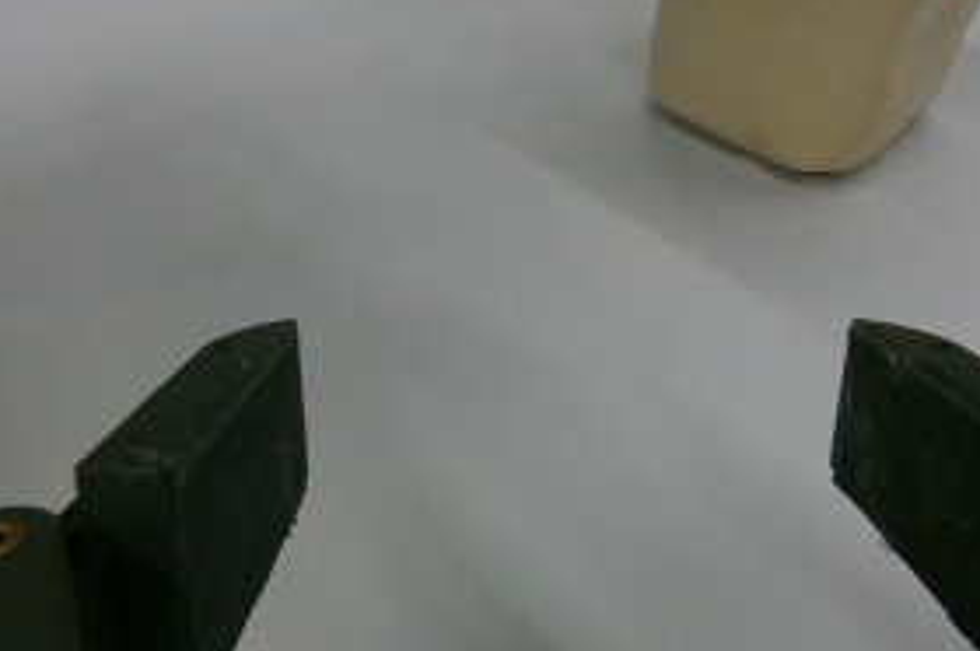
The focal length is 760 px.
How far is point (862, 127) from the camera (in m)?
0.225
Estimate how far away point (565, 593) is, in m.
0.156
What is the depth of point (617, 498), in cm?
17.0
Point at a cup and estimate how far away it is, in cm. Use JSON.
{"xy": [813, 19], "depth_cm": 20.3}
